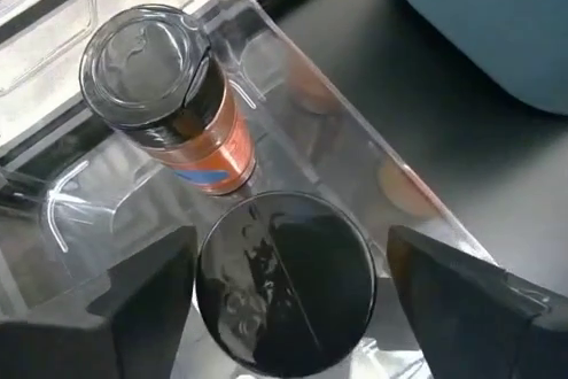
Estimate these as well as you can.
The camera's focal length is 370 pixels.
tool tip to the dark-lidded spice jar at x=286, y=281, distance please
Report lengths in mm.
19 millimetres

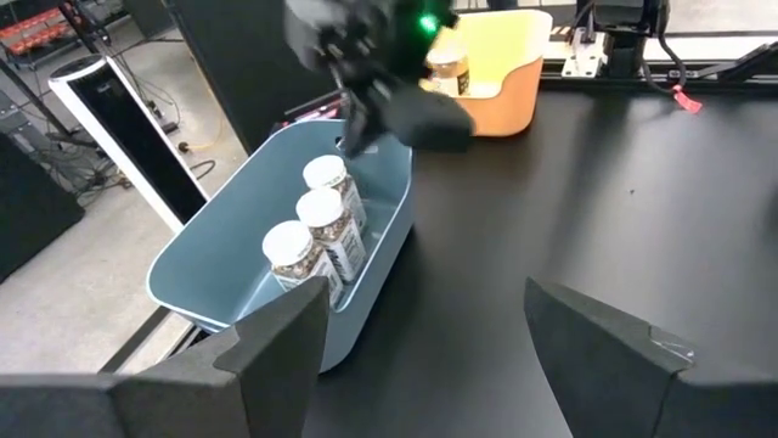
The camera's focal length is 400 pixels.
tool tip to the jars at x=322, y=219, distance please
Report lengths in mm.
282 millimetres

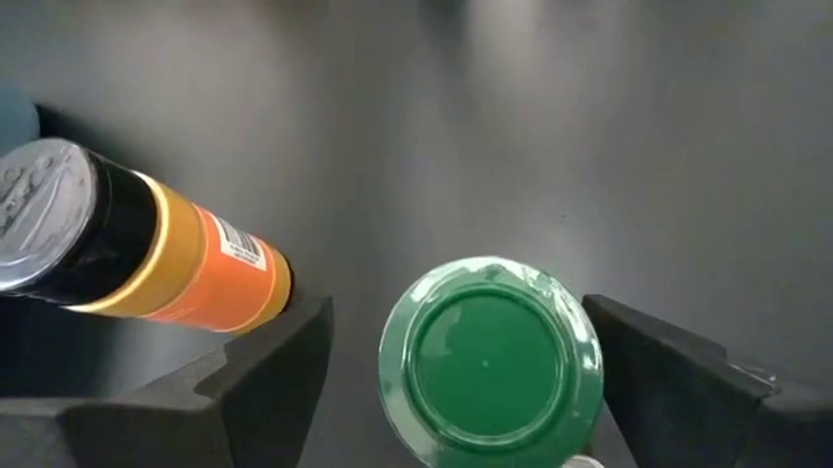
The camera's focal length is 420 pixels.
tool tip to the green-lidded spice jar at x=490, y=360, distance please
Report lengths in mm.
28 millimetres

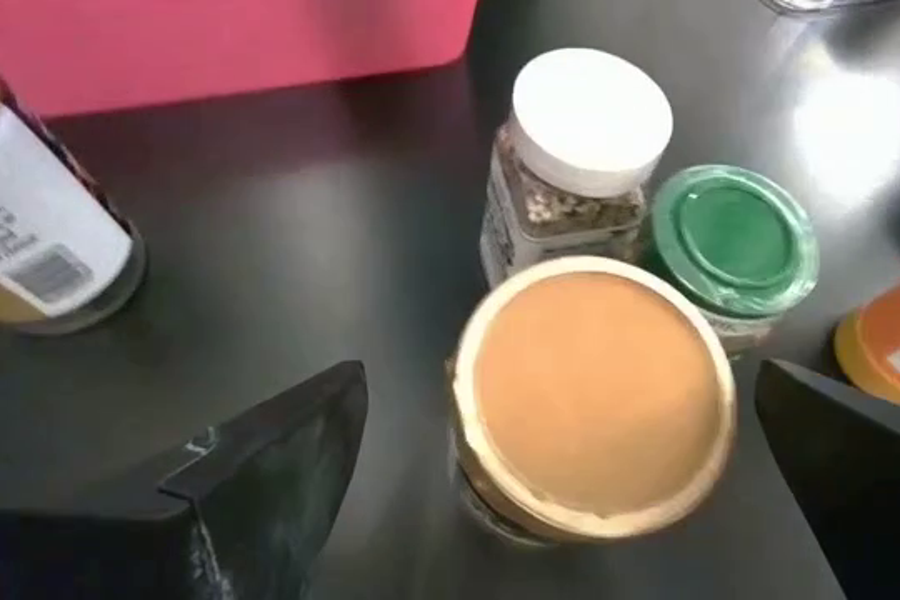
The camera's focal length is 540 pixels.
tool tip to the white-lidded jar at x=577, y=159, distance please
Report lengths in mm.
63 millimetres

